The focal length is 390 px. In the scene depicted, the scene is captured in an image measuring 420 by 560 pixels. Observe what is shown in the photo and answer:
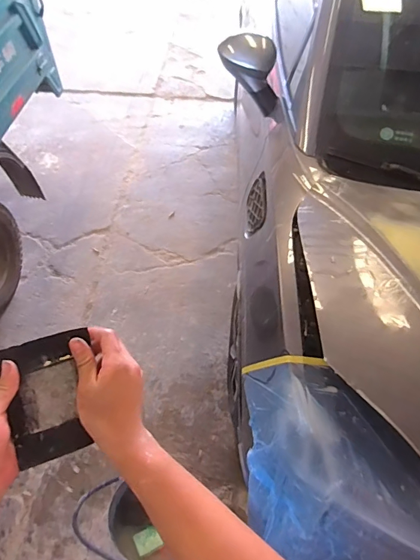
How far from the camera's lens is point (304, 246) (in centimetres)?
96.1

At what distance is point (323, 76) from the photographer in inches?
46.91

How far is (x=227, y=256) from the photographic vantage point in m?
2.255

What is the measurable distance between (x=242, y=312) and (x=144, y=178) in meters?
1.873

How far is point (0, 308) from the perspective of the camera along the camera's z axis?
201.3 centimetres

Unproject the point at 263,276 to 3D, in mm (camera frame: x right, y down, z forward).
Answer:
(143, -10, 1067)

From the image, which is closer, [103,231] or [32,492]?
[32,492]

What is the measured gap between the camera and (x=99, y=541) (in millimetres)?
1427

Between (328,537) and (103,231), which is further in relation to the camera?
(103,231)

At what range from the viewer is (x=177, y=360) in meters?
1.877

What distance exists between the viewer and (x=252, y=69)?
1.358 m

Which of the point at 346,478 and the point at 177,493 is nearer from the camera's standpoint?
the point at 177,493

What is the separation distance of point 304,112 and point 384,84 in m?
1.321

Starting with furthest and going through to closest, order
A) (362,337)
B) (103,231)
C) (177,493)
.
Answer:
1. (103,231)
2. (362,337)
3. (177,493)

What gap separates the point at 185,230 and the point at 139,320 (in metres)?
0.672

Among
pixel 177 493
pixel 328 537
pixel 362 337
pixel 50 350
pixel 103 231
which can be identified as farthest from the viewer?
pixel 103 231

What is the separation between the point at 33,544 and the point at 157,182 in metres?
2.111

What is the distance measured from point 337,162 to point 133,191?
1.757 metres

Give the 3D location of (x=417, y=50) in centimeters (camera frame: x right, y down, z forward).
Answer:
(108.5, -120.3, 211.2)

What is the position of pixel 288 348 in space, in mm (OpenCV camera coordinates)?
(182, 160, 922)

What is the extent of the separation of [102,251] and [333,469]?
1784mm

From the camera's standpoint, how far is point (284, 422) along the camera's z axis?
915 millimetres

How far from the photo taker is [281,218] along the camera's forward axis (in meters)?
1.070
